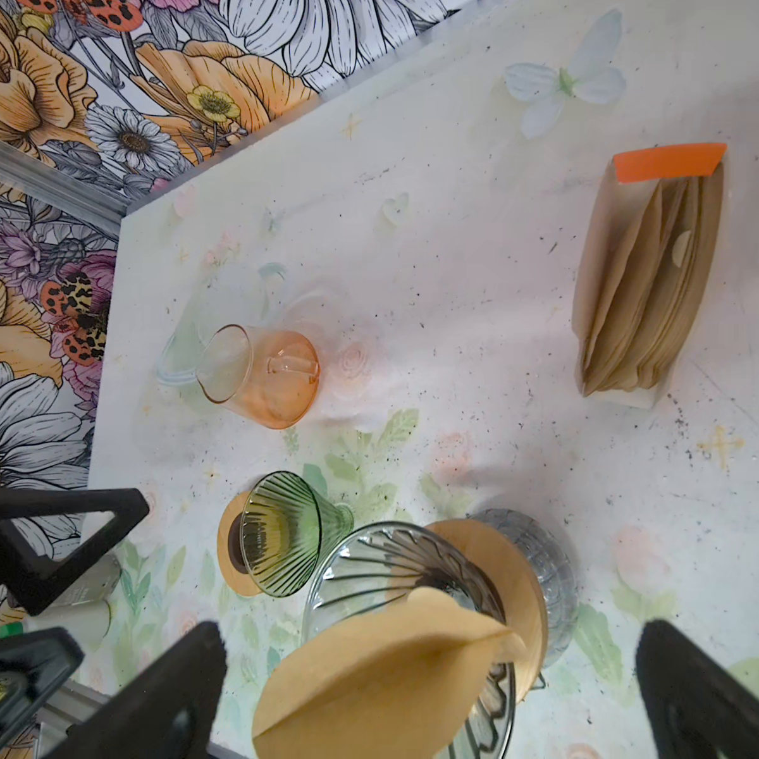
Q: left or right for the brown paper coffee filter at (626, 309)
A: right
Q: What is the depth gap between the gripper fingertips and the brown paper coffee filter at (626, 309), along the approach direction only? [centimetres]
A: 19.0
